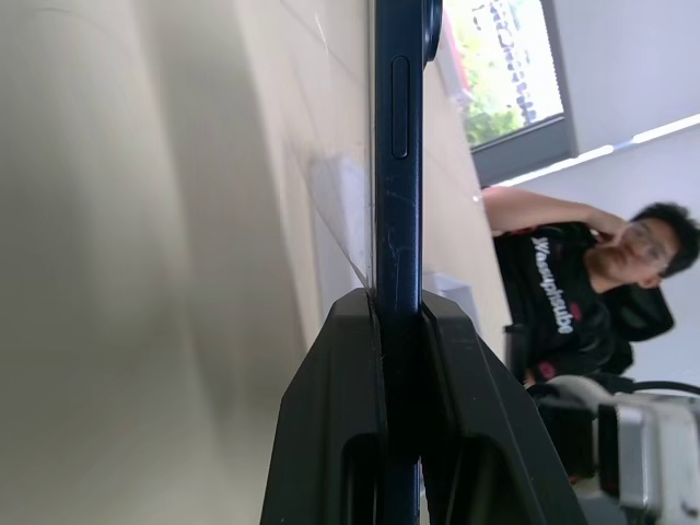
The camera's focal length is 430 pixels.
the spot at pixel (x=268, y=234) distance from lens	7 in
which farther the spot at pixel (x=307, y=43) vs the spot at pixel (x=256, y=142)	The spot at pixel (x=307, y=43)
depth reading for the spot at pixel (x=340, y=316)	3 in
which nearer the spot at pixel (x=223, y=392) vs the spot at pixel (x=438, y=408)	The spot at pixel (x=438, y=408)
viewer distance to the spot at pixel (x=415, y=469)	3 in
